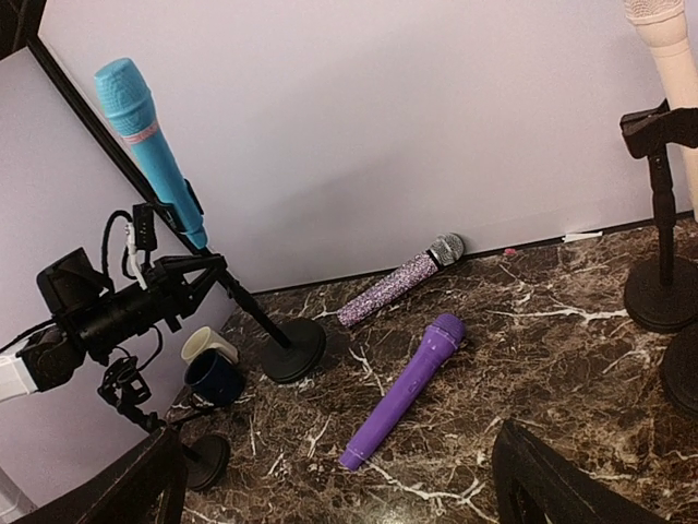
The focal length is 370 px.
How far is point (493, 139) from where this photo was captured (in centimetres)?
46.1

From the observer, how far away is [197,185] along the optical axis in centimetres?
78.6

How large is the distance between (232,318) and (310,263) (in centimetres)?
27.9

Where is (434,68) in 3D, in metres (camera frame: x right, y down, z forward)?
(0.123, -0.251, 0.428)

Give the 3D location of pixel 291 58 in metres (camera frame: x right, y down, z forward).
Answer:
(-0.069, -0.301, 0.493)

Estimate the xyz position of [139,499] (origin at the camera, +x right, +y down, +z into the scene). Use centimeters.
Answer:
(-4.8, 5.7, 6.9)

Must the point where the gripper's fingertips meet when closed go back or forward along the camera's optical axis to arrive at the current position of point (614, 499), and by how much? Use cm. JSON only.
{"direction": "back", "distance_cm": 4.3}

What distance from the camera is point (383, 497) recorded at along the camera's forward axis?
1.185 feet

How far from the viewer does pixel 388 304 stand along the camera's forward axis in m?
0.617

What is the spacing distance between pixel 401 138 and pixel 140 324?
433 mm

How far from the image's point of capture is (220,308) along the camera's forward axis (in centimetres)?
99.5

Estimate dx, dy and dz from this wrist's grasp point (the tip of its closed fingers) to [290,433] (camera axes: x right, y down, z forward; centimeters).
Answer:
(-7.2, 20.3, 42.4)

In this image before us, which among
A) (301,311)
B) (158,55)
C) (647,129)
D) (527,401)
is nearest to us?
(647,129)

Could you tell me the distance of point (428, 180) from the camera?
554 millimetres

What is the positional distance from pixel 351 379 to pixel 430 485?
21.9 cm

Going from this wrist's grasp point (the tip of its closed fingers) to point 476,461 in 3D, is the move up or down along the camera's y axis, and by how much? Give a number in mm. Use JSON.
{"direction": "down", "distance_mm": 155}

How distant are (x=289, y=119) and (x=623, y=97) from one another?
491mm

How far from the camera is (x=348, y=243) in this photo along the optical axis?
72.4 centimetres

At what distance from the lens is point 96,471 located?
25.02 inches

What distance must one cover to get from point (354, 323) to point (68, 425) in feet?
2.204

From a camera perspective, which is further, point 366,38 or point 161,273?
point 366,38

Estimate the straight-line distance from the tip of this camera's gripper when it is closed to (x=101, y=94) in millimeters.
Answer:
306

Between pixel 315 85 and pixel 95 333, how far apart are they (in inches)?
17.66

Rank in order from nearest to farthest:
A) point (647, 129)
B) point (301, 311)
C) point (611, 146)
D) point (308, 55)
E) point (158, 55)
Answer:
point (647, 129) < point (611, 146) < point (308, 55) < point (158, 55) < point (301, 311)

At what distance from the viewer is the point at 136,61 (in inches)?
23.38

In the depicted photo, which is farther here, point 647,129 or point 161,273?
point 161,273

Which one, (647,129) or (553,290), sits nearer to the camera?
(647,129)
